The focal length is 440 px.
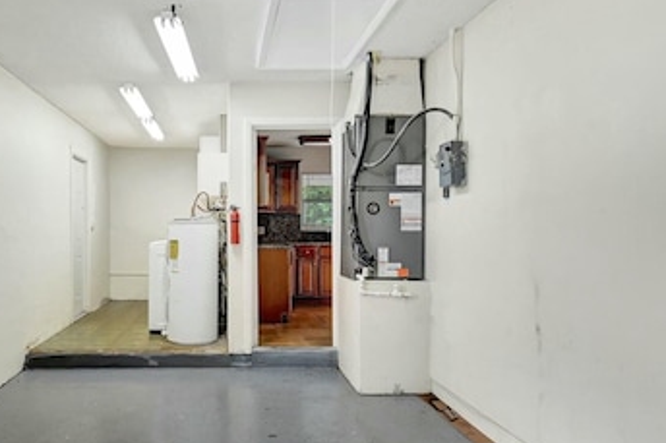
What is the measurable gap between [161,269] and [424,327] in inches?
103

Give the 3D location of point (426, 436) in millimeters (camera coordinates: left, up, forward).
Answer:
(-496, -1294, 2868)

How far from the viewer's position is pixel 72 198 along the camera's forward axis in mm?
4699

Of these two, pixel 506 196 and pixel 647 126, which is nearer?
pixel 647 126

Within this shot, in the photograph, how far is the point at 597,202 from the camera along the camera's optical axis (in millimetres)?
2184

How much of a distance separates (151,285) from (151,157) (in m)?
2.90

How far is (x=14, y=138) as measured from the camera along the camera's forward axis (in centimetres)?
319

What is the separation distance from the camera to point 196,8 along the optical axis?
100 inches

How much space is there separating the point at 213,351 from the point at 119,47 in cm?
267

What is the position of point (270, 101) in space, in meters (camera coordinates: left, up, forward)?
(0.62, 1.06, 3.94)

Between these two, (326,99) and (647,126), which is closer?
(647,126)

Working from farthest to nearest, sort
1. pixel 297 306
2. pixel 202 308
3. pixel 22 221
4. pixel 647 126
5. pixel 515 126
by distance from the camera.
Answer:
pixel 297 306 → pixel 202 308 → pixel 22 221 → pixel 515 126 → pixel 647 126

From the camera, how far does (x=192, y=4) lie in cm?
249

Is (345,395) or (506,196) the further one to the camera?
(345,395)

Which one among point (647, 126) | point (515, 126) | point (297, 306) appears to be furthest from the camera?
point (297, 306)

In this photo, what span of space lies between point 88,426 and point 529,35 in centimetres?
334

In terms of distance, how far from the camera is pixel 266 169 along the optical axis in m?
6.15

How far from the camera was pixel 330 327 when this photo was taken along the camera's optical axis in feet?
16.7

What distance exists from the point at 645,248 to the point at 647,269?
77mm

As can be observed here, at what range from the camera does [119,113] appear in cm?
452

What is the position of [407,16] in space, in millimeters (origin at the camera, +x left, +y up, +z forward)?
(-391, 1280, 3017)

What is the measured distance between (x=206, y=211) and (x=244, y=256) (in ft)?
4.92

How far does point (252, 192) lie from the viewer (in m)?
3.90
